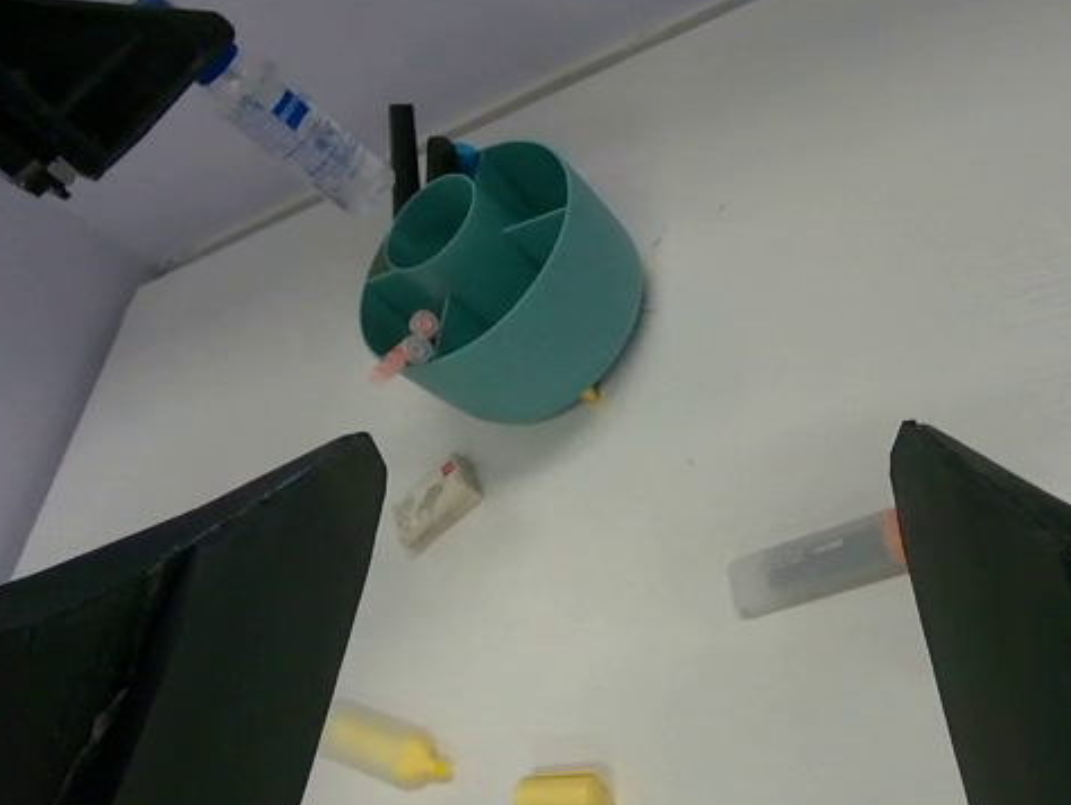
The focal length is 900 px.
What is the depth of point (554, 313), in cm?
44.9
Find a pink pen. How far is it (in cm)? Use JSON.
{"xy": [410, 347], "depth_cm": 44.5}
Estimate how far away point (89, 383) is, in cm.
87.9
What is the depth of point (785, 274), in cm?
48.3
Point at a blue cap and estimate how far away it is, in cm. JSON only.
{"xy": [218, 66], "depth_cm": 36.7}
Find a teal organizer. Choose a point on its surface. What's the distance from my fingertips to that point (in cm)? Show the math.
Where the fingertips would meet: at (635, 449), depth: about 14.9 cm
Teal organizer: at (538, 340), depth: about 45.1 cm
Ahead = object depth - fingertip depth = 45.1 - 14.9 = 30.2 cm
Right of the fingertips: about -5.9 cm
Down from the fingertips: about -1.6 cm
Straight-line distance = sqrt(ahead^2 + right^2 + down^2) = sqrt(30.2^2 + (-5.9)^2 + (-1.6)^2) = 30.8 cm
